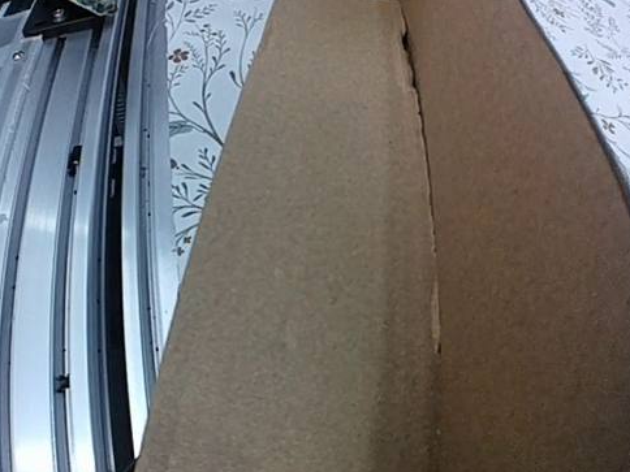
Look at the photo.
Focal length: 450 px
which farther the point at <138, 35> or the point at <320, 299> - the point at <138, 35>
the point at <352, 89> depth - 11.4 centimetres
the point at <296, 33> depth (from camera) - 13.1 centimetres
